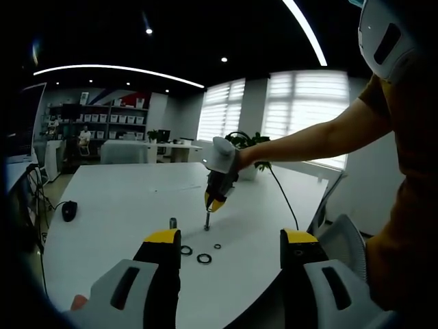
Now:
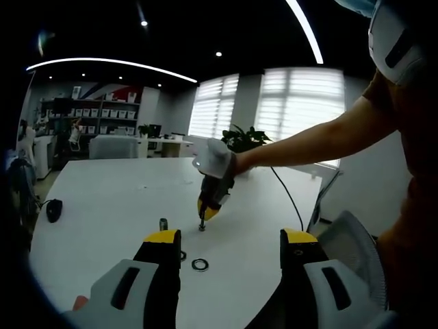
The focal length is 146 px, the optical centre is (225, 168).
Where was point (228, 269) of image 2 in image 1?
[229, 263]
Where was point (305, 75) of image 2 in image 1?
[310, 77]
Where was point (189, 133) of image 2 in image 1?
[198, 138]
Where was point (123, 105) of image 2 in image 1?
[131, 111]
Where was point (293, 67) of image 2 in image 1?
[298, 70]
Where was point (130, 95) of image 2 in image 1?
[138, 101]
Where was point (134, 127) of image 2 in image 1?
[143, 132]
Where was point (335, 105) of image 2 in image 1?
[340, 108]
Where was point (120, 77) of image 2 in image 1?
[128, 83]
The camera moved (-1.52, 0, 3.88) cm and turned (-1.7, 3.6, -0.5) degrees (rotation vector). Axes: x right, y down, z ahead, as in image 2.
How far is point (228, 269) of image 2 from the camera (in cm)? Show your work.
Same point in image 1: (229, 263)
Lens distortion: too large to triangulate
Depth ≈ 24.8 cm
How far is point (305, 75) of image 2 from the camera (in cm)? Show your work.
Same point in image 1: (310, 77)
Lens distortion: too large to triangulate
Depth ≈ 204.6 cm
